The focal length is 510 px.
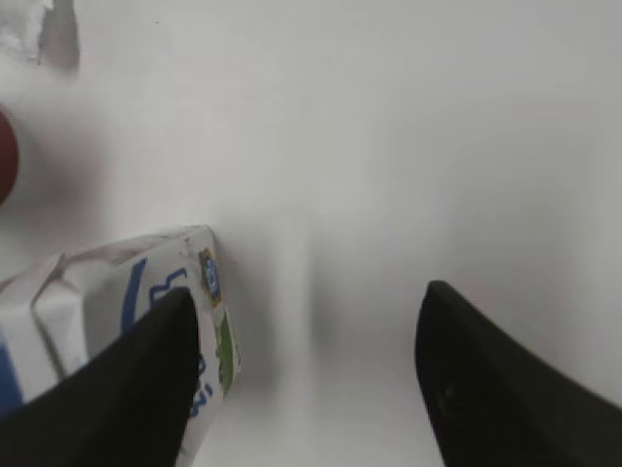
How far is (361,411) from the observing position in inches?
8.45

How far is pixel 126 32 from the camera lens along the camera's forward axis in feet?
0.69

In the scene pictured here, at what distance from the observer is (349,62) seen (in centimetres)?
20.6

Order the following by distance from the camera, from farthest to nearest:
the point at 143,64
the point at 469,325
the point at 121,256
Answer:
the point at 143,64 > the point at 121,256 > the point at 469,325

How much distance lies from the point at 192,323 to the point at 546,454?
0.08 meters

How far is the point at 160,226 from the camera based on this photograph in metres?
0.21

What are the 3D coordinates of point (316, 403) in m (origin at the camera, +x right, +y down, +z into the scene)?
(0.002, 0.071, 0.215)

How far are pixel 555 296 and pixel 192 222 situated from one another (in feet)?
0.49

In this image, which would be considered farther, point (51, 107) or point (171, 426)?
point (51, 107)

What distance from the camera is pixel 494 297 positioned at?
209 millimetres

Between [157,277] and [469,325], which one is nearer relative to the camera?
[469,325]

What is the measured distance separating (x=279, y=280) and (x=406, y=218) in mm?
58

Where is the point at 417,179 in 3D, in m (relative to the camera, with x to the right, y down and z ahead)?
(0.043, -0.022, 0.207)

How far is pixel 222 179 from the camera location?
21.1 cm

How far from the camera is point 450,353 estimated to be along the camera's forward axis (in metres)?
0.10

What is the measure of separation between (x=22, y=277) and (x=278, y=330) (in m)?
0.11

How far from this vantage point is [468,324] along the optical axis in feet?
0.32

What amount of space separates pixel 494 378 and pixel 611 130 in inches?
6.46

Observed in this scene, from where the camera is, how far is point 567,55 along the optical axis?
20.2 centimetres

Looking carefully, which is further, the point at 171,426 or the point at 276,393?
the point at 276,393

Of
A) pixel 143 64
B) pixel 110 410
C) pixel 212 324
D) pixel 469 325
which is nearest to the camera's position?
pixel 110 410

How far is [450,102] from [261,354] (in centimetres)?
12.9

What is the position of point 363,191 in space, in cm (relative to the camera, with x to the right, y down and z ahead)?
(2.2, -1.7, 20.9)
